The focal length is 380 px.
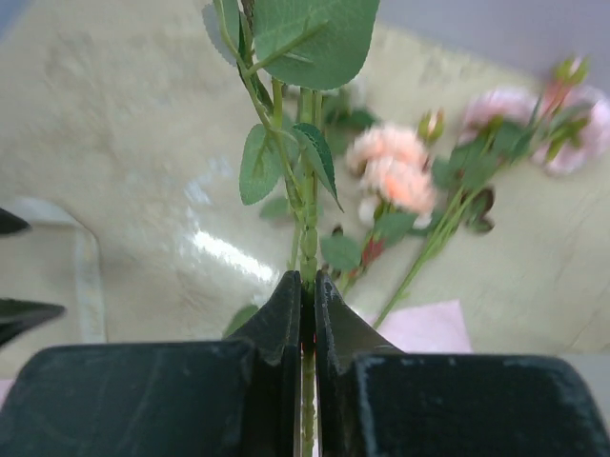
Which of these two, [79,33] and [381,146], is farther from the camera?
[79,33]

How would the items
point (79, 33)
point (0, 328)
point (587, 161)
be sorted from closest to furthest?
point (0, 328) → point (587, 161) → point (79, 33)

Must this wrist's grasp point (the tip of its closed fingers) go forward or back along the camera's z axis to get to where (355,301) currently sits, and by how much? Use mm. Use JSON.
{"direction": "forward", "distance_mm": 217}

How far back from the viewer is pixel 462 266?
0.37 m

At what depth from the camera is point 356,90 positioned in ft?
1.26

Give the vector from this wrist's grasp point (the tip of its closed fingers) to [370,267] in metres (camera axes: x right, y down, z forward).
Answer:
(0.058, 0.014, 0.221)

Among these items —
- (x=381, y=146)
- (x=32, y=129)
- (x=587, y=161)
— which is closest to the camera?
(x=381, y=146)

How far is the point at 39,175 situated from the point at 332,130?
0.33 metres

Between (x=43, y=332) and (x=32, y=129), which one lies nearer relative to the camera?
(x=43, y=332)

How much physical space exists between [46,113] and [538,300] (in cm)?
57.7

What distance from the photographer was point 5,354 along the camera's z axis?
373 mm

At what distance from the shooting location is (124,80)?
0.45m

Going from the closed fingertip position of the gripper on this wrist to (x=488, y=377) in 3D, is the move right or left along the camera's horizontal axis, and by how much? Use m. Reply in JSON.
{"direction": "right", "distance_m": 0.017}

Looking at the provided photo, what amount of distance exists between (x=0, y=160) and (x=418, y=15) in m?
0.50

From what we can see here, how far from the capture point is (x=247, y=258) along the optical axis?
0.38 metres

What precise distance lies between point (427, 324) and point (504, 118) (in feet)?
0.67

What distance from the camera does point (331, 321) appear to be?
0.09 meters

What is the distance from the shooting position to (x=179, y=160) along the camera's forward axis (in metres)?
0.41

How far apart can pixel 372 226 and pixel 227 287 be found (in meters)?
0.16

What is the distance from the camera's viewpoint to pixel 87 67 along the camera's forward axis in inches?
17.86

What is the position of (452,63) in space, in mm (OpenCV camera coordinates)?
(159, -195, 424)

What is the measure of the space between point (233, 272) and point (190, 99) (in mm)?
213

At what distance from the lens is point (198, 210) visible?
39.9 centimetres

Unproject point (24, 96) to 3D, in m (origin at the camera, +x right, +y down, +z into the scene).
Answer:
(-0.348, -0.167, 0.448)

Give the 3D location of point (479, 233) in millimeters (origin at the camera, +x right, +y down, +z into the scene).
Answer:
(168, -1, 375)

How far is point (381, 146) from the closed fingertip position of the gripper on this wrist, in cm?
23.2
